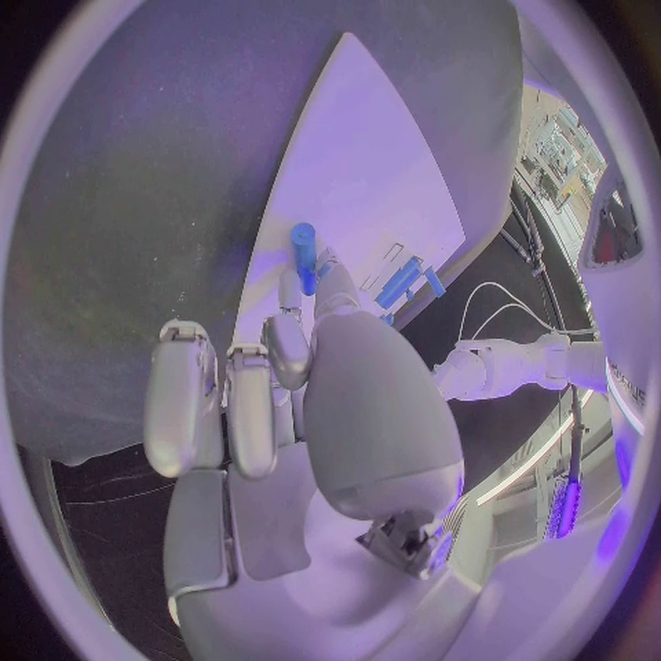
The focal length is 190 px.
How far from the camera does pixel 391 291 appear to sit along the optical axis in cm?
20.2

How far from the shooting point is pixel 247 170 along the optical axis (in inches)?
2.71

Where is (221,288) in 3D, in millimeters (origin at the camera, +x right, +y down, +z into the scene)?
(-70, -22, 114)

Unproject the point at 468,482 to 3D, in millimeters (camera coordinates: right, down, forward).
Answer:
(880, 747, 783)

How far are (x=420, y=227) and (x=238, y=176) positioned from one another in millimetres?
186

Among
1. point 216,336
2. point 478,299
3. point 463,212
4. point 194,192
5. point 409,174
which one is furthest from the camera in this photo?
point 478,299

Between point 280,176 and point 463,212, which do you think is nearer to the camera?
point 280,176

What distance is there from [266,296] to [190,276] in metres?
0.06

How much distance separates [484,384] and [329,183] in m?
0.44

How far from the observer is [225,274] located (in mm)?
108

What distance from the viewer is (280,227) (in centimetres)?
9.9

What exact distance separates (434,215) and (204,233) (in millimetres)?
215

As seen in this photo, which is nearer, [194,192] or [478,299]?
[194,192]

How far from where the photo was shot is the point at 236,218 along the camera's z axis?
8.4 cm

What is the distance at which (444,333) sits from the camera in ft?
2.32

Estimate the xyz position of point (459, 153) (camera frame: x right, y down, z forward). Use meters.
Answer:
(0.121, -0.127, 0.112)

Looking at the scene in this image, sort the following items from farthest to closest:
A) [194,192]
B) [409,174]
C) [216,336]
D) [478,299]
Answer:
[478,299] > [216,336] > [409,174] > [194,192]

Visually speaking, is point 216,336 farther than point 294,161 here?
Yes

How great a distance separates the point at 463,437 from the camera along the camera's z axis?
80.5 cm

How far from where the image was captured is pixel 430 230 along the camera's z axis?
195mm

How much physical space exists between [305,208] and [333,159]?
28 millimetres

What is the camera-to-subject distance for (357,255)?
0.529 feet

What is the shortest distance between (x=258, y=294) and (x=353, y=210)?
0.08 m
